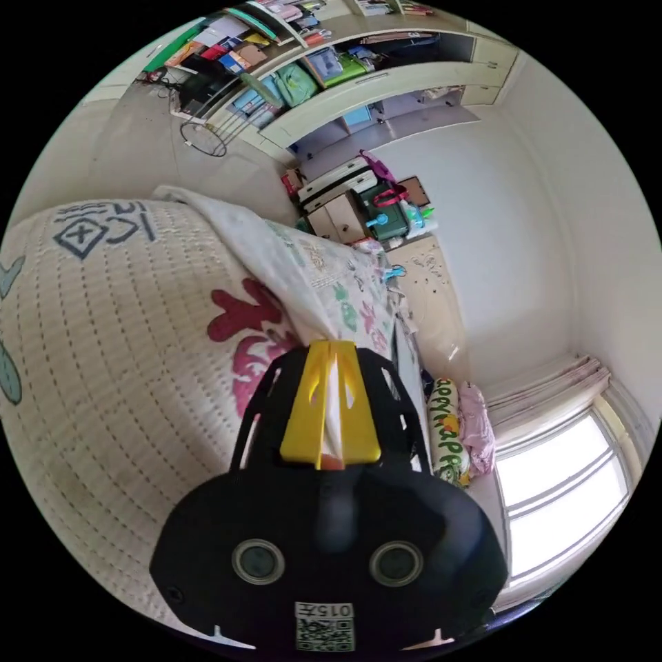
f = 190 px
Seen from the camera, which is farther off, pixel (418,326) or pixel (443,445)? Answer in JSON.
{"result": "pixel (418,326)"}
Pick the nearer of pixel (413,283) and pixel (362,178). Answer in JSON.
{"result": "pixel (362,178)"}
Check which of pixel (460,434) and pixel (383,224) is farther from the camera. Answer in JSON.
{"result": "pixel (383,224)"}
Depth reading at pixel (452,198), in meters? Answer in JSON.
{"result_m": 1.77}
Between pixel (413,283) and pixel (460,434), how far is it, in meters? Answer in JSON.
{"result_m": 1.77}
